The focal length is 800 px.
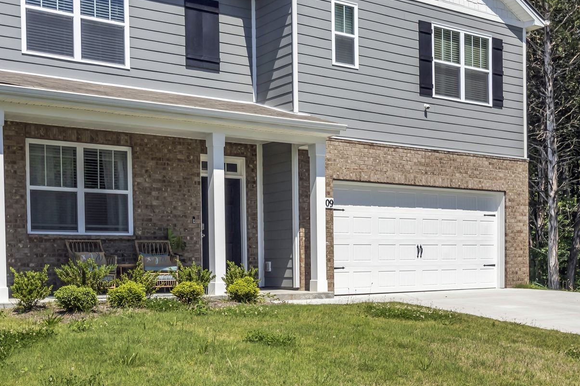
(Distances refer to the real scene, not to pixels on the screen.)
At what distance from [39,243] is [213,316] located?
3936mm

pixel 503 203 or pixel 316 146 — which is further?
pixel 503 203

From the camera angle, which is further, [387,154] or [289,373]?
[387,154]

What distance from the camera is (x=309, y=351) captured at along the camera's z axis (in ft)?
24.9

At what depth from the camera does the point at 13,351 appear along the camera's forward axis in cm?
740

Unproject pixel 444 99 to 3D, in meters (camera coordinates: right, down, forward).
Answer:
(3.11, -1.90, 16.09)

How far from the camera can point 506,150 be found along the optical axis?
1737 cm

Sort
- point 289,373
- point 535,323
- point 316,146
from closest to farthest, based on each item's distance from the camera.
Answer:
point 289,373 → point 535,323 → point 316,146

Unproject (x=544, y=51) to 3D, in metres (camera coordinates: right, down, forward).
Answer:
(7.32, -4.10, 22.91)

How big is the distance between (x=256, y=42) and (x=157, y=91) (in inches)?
95.4

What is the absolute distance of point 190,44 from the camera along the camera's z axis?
13.9 metres

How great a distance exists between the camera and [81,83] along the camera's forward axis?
476 inches

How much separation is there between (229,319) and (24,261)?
4.18 meters

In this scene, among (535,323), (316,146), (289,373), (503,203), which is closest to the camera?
(289,373)

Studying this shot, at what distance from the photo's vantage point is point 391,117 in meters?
15.2

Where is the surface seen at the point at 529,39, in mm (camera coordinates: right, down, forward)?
(7048, -4527, 23390)

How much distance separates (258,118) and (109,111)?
2.38 m

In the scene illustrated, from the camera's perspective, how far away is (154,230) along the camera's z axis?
525 inches

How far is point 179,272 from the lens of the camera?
11659mm

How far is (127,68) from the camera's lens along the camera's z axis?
1308 cm

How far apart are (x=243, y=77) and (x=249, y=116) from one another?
2.67 metres

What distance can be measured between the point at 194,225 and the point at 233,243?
3.29ft

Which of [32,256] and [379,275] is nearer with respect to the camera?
[32,256]
